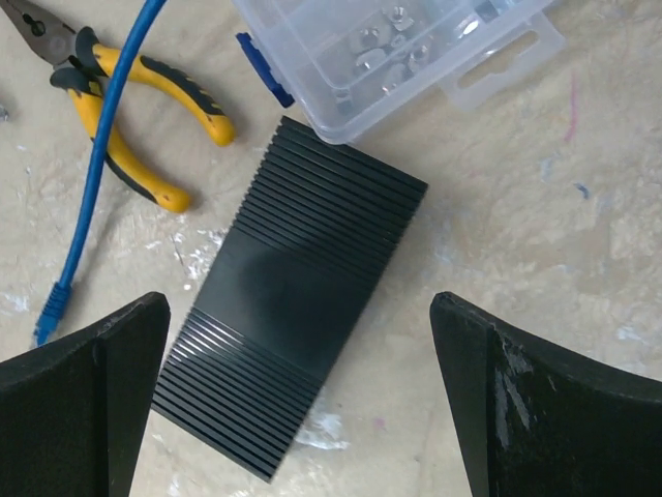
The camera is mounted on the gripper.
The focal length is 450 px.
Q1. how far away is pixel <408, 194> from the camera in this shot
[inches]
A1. Maybe 7.0 in.

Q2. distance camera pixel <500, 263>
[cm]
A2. That's 19.7 cm.

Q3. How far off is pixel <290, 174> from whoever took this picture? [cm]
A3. Roughly 18.1 cm.

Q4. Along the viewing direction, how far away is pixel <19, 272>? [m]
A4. 0.230 m from the camera.

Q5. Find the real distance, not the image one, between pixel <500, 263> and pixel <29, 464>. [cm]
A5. Straight line: 17.9 cm.

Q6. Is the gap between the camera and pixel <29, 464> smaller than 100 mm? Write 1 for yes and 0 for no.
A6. 1

